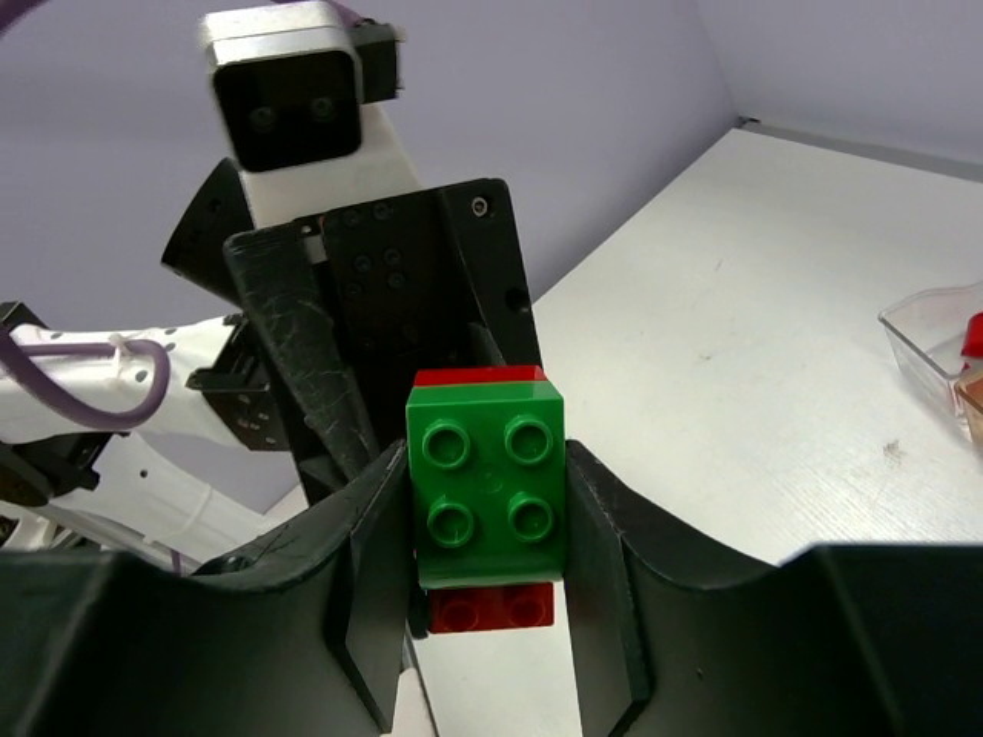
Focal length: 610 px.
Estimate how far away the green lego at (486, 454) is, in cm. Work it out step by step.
Real size ≈ 4.2 cm
Edges: (483, 383), (493, 584)
Apparent size = √((493 - 483)² + (584 - 383)²) = 201 px
Distance from the camera = focal length · real size / apparent size = 610 · 4.2 / 201 = 12.7 cm
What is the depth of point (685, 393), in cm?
60.0
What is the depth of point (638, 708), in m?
0.069
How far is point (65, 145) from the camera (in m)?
0.589
